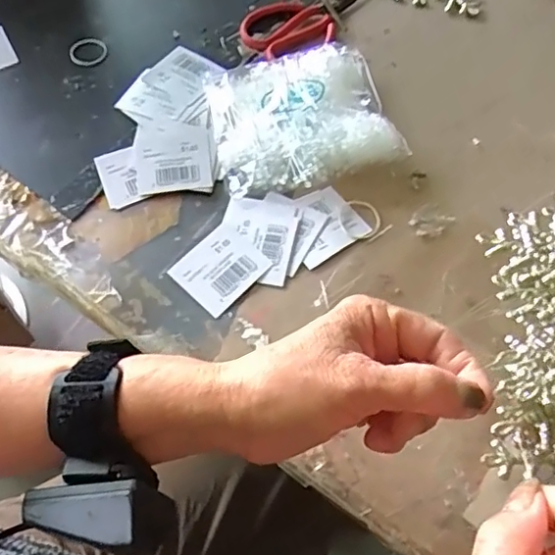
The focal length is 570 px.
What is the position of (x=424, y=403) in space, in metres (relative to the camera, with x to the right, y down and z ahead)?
(0.061, 0.052, 0.235)

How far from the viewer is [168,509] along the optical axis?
1.403ft

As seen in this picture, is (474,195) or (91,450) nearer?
(91,450)

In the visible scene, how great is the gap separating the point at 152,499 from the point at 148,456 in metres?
0.172

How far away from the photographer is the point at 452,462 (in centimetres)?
33.5

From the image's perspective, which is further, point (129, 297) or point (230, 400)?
point (129, 297)

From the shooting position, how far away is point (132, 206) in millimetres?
433

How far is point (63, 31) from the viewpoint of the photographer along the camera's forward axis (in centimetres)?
54.5

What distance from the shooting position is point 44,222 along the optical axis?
1.412ft

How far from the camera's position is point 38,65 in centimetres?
51.9

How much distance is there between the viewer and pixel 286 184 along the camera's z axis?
423mm

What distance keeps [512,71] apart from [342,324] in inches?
14.17

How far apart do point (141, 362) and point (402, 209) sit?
0.779 feet

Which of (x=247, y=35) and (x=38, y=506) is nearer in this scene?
(x=38, y=506)

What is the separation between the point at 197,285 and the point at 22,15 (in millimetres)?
369

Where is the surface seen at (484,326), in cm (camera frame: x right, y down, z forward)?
(13.1, 3.1, 35.9)

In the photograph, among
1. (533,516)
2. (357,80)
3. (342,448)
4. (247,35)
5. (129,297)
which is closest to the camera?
(533,516)

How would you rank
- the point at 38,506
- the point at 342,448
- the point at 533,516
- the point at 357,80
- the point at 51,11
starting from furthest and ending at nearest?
the point at 51,11 → the point at 357,80 → the point at 342,448 → the point at 38,506 → the point at 533,516

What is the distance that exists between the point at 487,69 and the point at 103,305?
38.1 centimetres

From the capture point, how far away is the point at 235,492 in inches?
17.13

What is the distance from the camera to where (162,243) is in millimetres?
420

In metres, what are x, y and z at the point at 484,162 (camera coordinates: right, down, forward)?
(0.163, -0.091, 0.447)

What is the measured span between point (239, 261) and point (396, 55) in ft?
0.819
